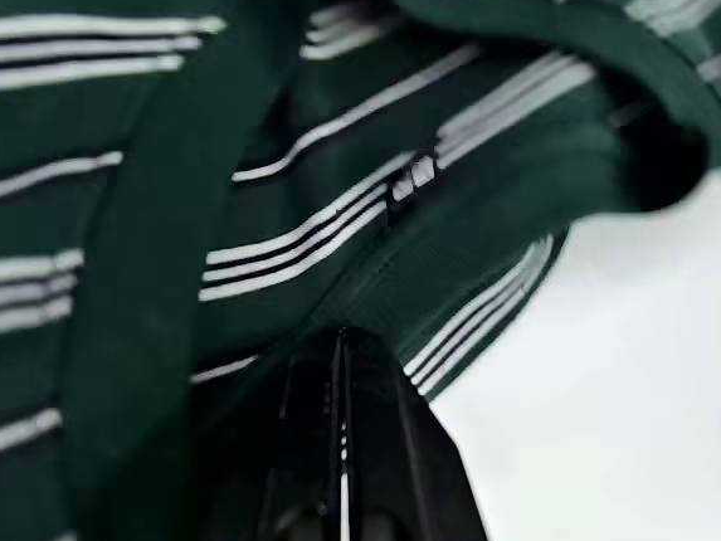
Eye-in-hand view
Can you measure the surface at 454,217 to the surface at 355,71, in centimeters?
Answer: Estimated: 5 centimeters.
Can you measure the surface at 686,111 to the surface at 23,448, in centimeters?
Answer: Estimated: 20 centimeters.
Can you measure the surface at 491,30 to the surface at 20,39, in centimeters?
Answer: Estimated: 11 centimeters.
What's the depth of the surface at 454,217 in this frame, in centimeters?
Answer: 10 centimeters from the camera.
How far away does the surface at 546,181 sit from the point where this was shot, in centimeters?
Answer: 11 centimeters.
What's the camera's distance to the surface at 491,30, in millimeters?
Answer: The surface at 491,30 sits about 106 millimeters away.
